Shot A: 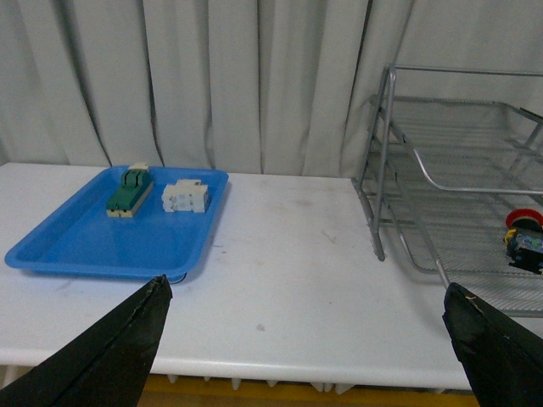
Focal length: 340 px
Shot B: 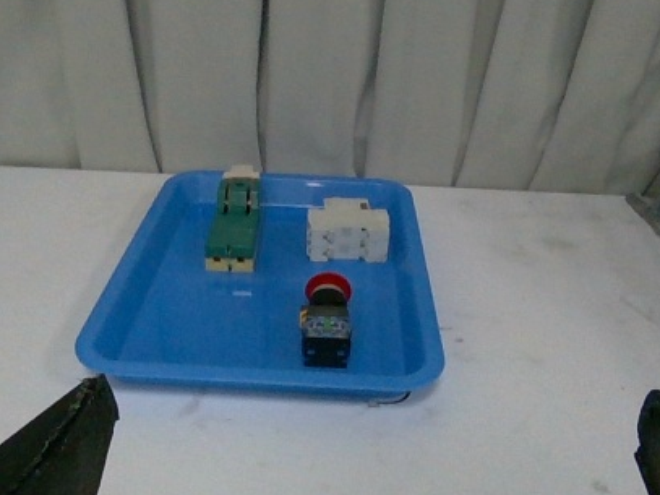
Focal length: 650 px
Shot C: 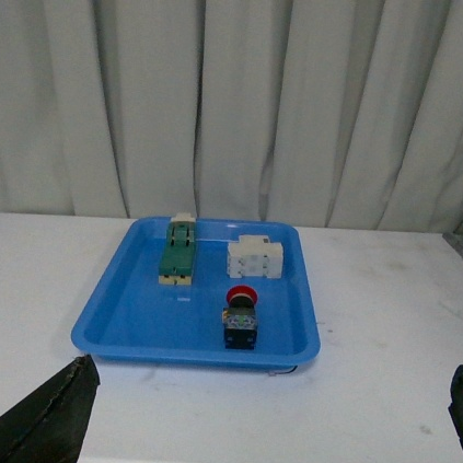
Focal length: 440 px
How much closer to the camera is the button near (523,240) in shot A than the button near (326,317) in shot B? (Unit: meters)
0.115 m

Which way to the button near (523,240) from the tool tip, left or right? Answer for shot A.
right

